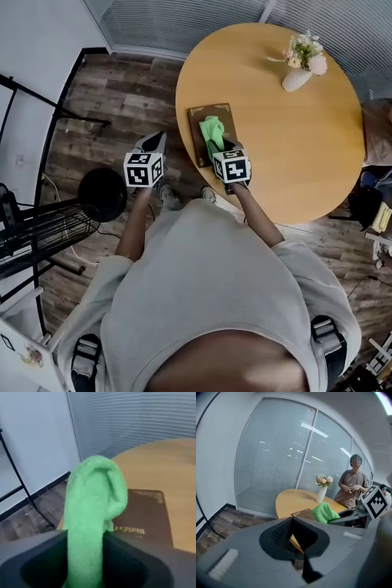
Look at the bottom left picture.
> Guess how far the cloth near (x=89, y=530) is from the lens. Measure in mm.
95
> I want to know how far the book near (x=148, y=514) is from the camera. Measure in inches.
7.5
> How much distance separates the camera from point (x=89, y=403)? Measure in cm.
87.6
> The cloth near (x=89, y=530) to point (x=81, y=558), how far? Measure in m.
0.021
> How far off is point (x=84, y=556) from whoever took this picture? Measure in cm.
8.9
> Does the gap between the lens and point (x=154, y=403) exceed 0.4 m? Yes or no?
yes
